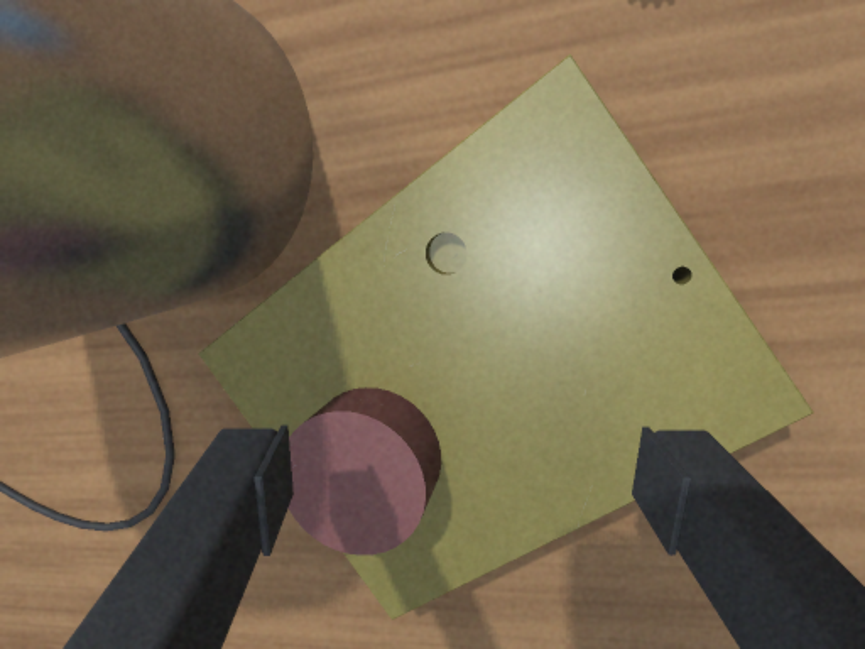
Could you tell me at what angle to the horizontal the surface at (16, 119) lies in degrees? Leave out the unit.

89

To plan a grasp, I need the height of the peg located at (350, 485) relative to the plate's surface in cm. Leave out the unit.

2.2

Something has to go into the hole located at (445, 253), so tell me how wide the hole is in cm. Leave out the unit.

1.3

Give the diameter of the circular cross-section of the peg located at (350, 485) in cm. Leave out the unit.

4.6

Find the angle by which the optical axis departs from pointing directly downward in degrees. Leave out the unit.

17

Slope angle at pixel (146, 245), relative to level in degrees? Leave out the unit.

89

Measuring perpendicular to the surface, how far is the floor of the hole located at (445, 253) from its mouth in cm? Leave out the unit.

0.5

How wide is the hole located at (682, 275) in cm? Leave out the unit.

0.5

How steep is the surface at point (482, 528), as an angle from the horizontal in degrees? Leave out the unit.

0

